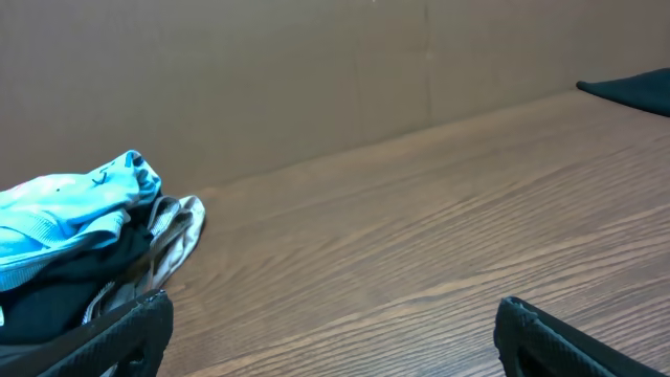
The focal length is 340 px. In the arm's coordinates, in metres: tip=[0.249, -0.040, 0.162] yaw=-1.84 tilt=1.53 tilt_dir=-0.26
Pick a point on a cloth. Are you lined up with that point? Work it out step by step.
Cloth: pixel (45, 304)
Where the gripper would land if it went straight down: below the picture
Error right in the picture ≈ -0.236 m
Error up in the picture ≈ 0.115 m
Picture right, in the arm's axes = (cos(yaw), sin(yaw)) = (cos(-1.84), sin(-1.84)) = (-0.266, -0.964)
Picture up, in the arm's axes = (-sin(yaw), cos(yaw)) = (0.964, -0.266)
Move = error right * picture right + error up * picture up = -0.236 * (-0.266, -0.964) + 0.115 * (0.964, -0.266) = (0.174, 0.197) m
Target = tip + move = (0.249, -0.040) + (0.174, 0.197) = (0.423, 0.157) m
Length of the move = sqrt(0.174^2 + 0.197^2) = 0.263 m
Lined up (within 0.02 m)? 0.263 >= 0.02, so no
